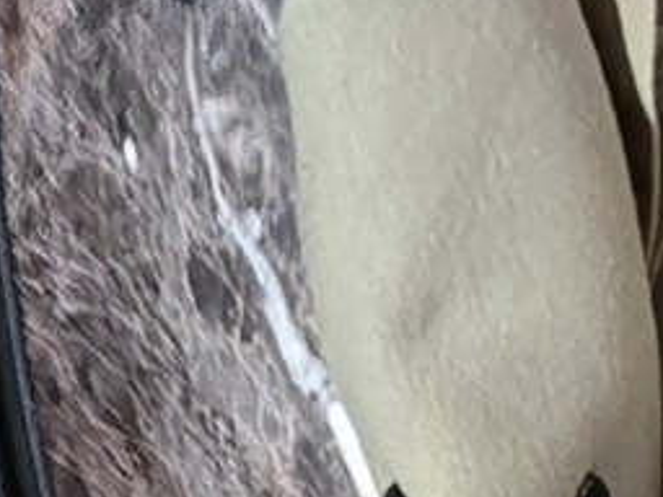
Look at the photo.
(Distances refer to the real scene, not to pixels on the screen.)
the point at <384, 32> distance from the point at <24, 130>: 5 inches
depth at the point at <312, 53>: 4 inches
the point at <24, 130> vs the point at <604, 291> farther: the point at <24, 130>
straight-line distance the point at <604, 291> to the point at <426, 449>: 1 inch
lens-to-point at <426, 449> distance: 3 inches
